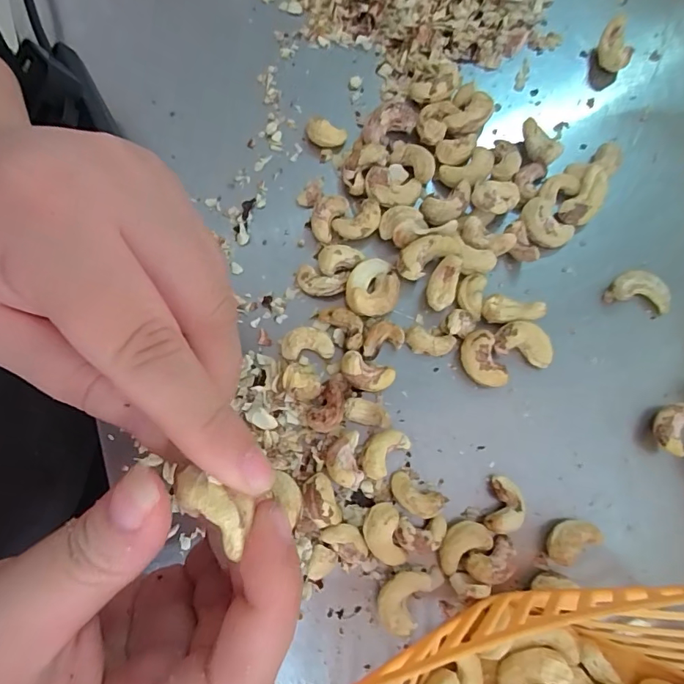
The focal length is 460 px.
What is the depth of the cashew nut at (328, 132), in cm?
23.5
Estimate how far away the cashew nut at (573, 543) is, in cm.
20.0
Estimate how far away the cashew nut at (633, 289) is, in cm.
22.1
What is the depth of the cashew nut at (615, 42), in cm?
23.7
